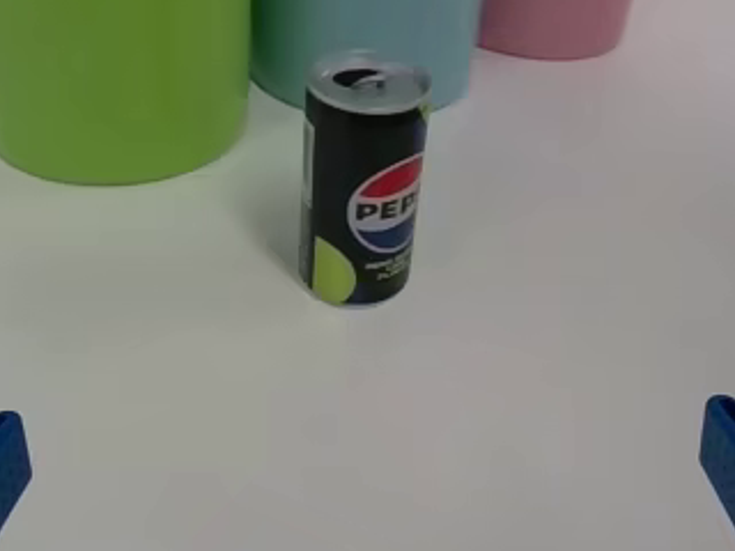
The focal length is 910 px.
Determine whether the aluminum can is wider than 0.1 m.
nope

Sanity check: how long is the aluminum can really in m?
0.108 m

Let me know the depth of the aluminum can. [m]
0.370 m

